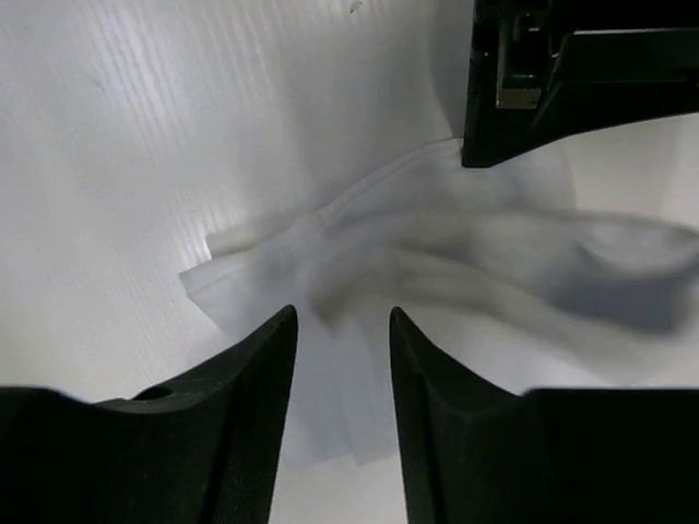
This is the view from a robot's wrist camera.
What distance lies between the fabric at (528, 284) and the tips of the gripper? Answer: 4.8 inches
